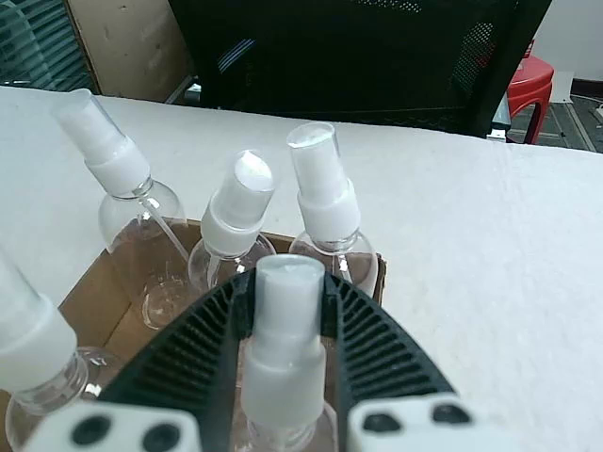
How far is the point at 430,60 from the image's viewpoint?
1.844 feet

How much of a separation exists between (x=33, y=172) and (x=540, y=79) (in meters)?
1.387

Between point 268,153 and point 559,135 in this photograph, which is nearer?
point 268,153

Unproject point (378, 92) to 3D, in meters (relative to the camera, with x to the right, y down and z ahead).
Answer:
(0.100, -0.192, 0.609)

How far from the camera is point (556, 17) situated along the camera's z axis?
1831 mm

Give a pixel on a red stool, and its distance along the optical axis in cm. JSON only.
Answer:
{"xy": [527, 79], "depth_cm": 128.4}

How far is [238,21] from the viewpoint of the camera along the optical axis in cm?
55.4

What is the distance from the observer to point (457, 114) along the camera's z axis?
614mm

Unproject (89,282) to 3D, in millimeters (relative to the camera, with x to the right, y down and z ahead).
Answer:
(-123, 32, 240)

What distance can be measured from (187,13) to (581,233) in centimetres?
52.4

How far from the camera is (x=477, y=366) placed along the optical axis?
0.871ft

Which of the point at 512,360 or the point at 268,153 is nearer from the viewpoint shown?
the point at 512,360

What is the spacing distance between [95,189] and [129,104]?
0.155 m

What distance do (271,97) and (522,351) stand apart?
1.644 ft

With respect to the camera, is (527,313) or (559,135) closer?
(527,313)

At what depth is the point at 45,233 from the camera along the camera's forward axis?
0.327 meters

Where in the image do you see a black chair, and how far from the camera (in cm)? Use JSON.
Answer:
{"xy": [357, 56], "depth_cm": 56.8}

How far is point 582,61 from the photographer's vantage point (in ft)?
6.283

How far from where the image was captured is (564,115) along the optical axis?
1.930 m
